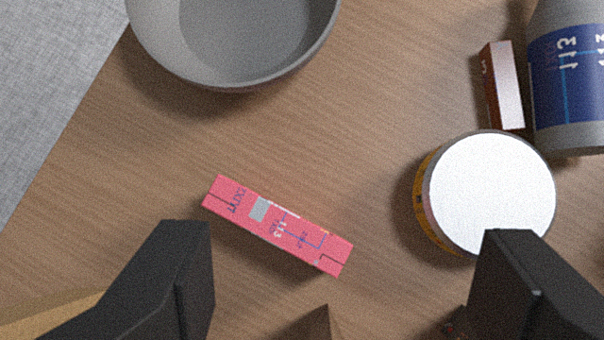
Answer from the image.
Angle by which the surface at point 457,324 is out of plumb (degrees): 0°
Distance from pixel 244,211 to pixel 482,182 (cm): 14.9 centimeters
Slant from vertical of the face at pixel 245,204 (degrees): 90°
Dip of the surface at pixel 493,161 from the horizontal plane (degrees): 0°
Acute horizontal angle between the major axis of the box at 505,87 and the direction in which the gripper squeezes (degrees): 83°
